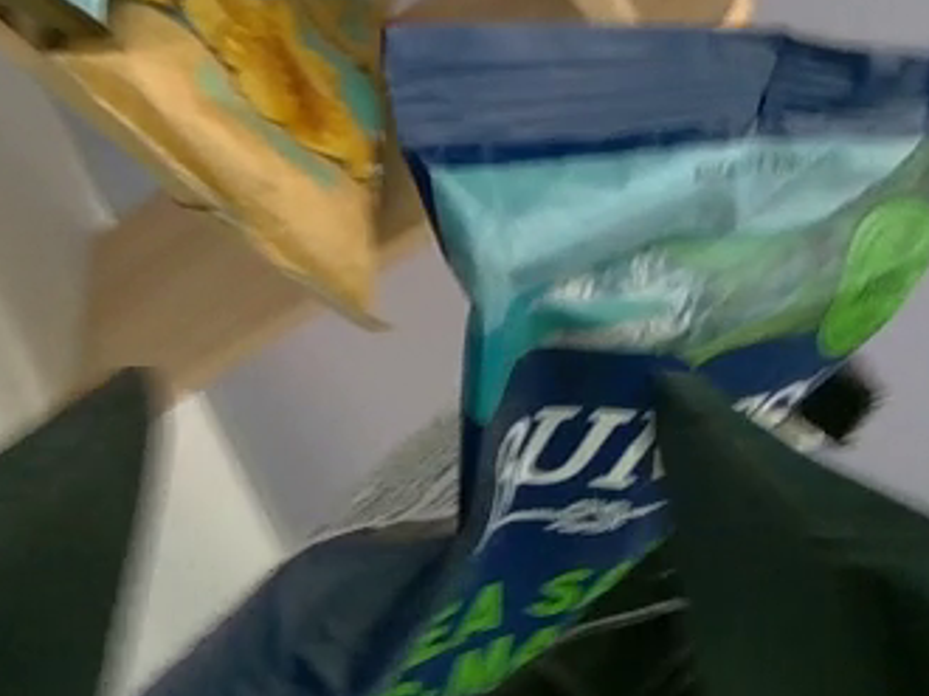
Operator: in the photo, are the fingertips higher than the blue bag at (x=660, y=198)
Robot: no
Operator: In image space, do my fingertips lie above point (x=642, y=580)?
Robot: yes
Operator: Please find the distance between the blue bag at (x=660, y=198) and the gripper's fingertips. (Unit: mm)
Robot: about 44 mm
